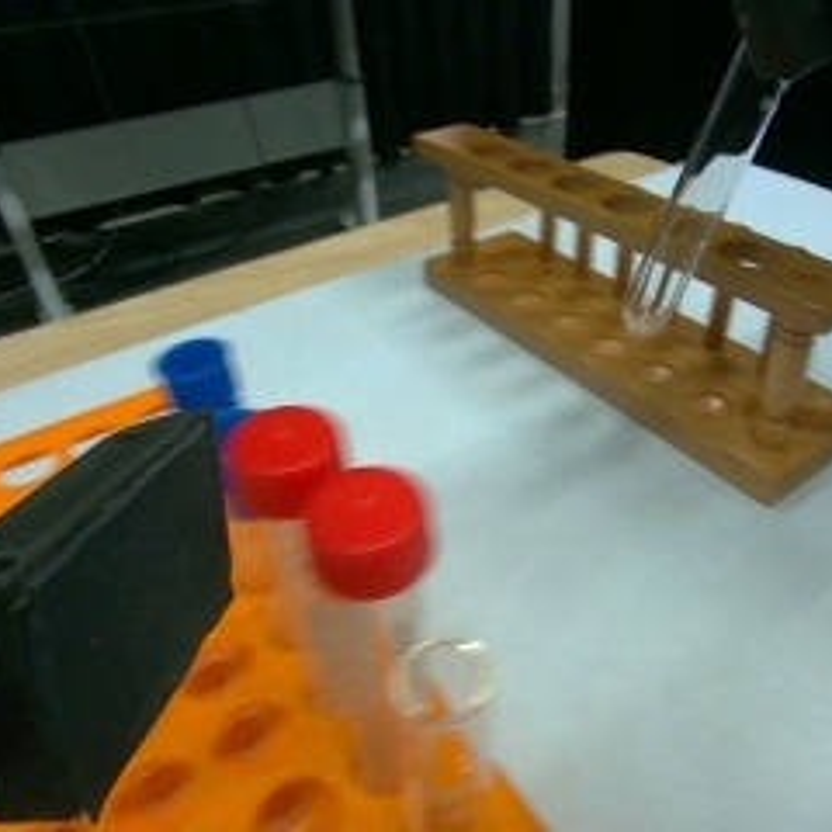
the red cap located at x=365, y=507 camera distance (centimeters): 11.8
the red cap located at x=365, y=507 real width (centimeters): 1.8
